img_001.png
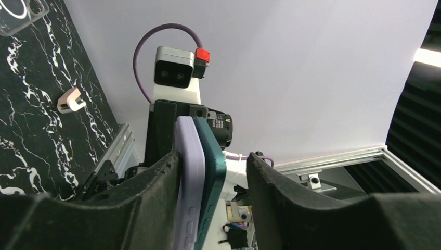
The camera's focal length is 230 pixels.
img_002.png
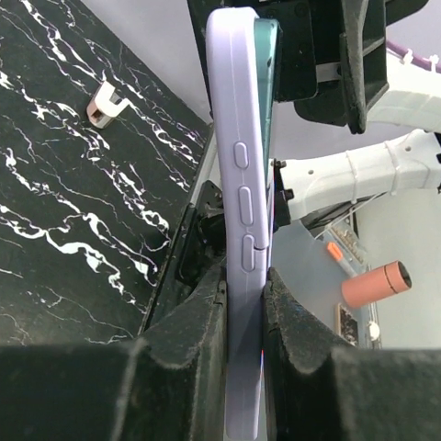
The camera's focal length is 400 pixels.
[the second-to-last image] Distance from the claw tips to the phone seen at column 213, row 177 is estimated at 2.3 centimetres.
